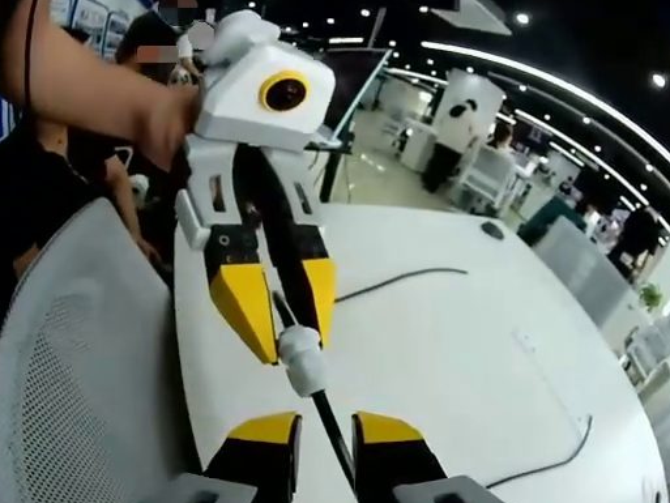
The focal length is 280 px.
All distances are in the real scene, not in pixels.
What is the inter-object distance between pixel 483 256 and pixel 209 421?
74.7 cm

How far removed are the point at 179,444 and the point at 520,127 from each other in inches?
155.43

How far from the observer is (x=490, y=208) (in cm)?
285.9

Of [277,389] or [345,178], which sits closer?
[277,389]

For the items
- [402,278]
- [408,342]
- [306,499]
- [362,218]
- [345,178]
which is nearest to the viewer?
[306,499]

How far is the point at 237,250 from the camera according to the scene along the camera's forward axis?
12.5 cm

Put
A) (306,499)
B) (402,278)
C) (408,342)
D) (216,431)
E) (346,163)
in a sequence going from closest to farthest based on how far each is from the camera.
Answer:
(306,499), (216,431), (408,342), (402,278), (346,163)

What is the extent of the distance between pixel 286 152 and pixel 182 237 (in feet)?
1.13

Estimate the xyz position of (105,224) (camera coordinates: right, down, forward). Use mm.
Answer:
(-246, -38, 222)

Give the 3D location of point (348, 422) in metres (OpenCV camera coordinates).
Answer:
(0.017, 0.184, 0.258)

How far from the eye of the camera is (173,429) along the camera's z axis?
19.9 cm

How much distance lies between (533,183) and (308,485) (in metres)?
6.12

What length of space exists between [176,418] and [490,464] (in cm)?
38.9

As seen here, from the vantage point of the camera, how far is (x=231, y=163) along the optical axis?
0.14 metres

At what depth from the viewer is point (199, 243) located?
4.86 inches

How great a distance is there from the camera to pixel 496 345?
426 mm

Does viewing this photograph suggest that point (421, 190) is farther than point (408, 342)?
Yes

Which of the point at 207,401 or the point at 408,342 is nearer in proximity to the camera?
the point at 207,401

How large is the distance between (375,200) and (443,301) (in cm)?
231.9

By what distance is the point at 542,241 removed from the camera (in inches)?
36.93

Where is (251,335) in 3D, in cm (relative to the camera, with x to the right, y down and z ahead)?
(-3.8, 3.8, 11.9)

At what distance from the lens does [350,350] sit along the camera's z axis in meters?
0.34

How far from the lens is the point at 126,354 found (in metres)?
0.20
